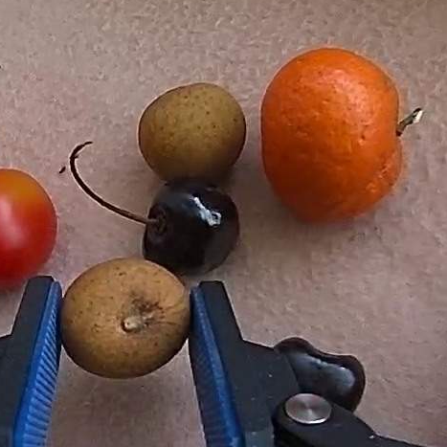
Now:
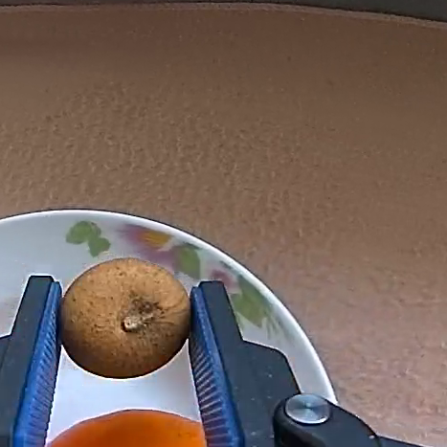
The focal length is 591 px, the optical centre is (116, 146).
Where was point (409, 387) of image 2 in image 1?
out of view
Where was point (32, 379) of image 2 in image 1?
on the gripper
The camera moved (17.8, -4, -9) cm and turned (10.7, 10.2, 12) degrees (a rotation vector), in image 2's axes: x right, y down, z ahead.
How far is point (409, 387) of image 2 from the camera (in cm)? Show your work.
Match in image 1: out of view, so can't triangulate
Estimated depth ≈ 16.0 cm
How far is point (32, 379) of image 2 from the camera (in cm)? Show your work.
Match in image 1: it moves with the camera, so can't triangulate
Estimated depth ≈ 8.8 cm
